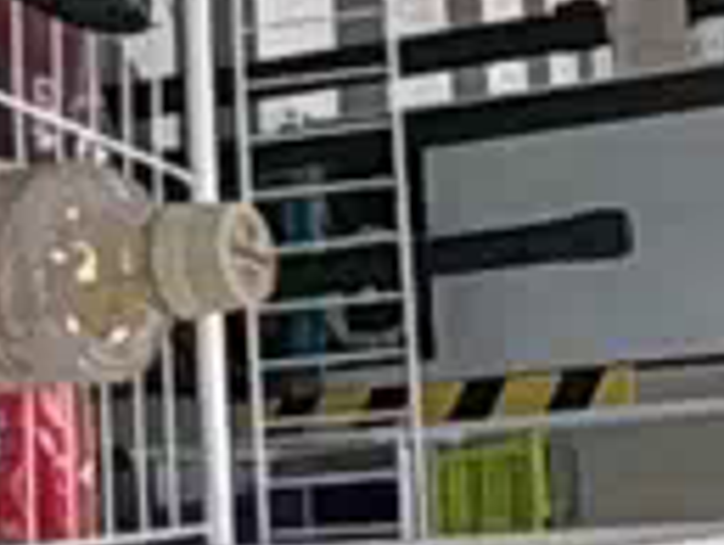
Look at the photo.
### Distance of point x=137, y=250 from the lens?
0.35 meters

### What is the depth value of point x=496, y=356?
2.23 meters

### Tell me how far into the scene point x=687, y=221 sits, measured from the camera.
2.14 meters

